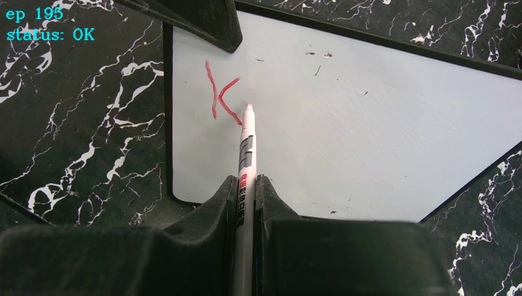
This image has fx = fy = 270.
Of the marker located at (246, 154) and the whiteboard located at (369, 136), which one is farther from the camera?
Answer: The whiteboard.
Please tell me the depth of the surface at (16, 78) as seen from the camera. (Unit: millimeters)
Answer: 289 mm.
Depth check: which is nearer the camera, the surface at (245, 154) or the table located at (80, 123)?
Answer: The surface at (245, 154).
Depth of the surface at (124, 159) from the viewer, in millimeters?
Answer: 301 mm.
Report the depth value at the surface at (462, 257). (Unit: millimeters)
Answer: 375 mm.
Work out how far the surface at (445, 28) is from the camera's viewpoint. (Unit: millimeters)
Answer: 423 mm.
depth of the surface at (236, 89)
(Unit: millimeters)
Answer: 190 mm.
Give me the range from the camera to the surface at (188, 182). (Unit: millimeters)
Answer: 262 mm.
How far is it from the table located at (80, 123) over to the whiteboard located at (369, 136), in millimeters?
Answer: 303 mm.
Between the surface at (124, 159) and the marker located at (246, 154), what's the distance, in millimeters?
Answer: 210 mm.
